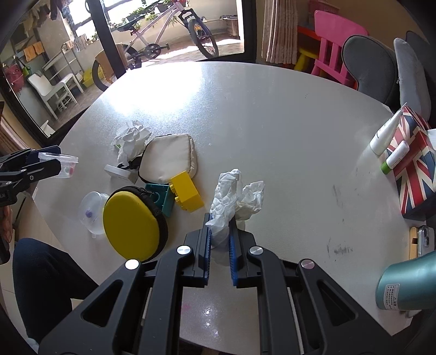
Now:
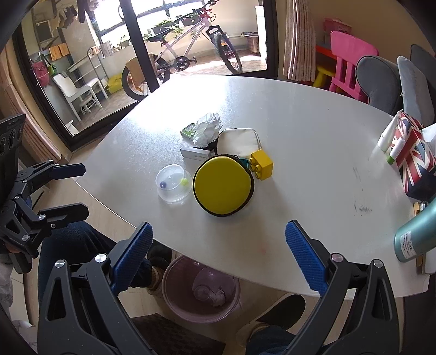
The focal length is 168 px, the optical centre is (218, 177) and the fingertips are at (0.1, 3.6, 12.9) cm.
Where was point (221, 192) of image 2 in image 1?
[127, 239]
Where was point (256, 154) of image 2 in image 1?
[176, 181]
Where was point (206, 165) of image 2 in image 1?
[109, 203]
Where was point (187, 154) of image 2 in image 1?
[111, 174]
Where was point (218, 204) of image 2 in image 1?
[129, 252]
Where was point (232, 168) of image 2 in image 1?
[135, 210]
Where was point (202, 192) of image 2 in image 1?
[111, 234]
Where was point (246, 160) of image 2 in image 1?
[166, 188]
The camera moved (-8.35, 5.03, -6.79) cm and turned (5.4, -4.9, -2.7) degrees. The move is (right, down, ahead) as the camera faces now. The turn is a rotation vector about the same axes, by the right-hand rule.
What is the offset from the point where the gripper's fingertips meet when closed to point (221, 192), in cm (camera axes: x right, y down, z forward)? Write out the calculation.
Match in image 1: (127, 239)
Lens distortion: too large to triangulate
Estimated depth ≈ 20.7 cm
Right of the camera ≈ 0.4 cm
Down from the camera ≈ 2.0 cm
Offset = (right, down, depth) − fingertips = (0.4, 2.0, 20.7) − (0.1, 3.6, 12.9) = (0.3, -1.6, 7.8) cm
Would closing now pinch that exact spot? no
